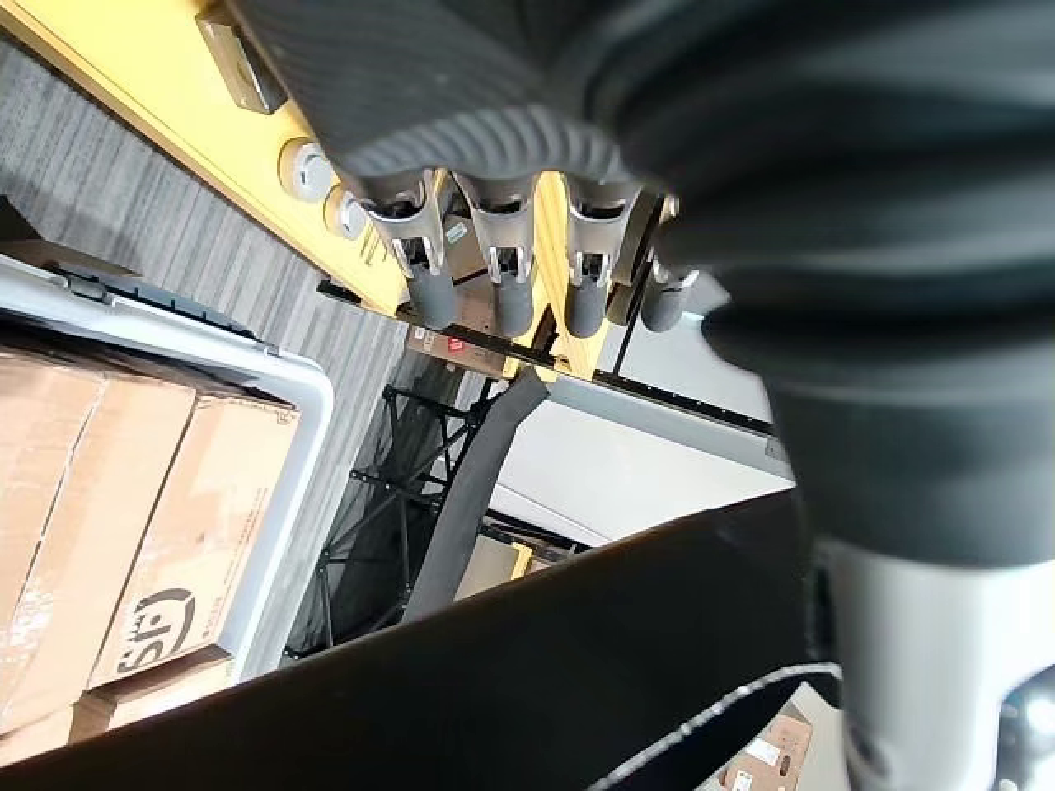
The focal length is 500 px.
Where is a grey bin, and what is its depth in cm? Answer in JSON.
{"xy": [295, 419], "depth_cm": 48.7}
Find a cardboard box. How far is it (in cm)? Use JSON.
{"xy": [155, 546], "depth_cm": 38.3}
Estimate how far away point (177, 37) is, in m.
0.53
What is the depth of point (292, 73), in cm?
7.1
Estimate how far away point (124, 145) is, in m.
0.69
